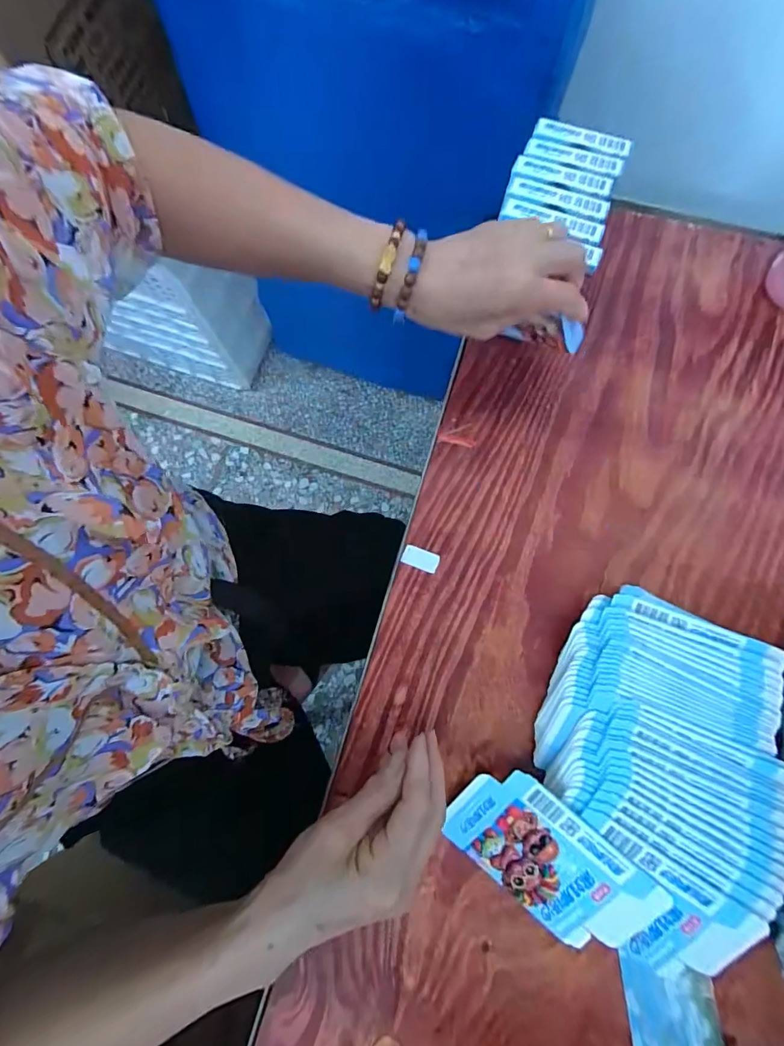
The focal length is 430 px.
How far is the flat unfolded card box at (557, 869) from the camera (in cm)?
31.3
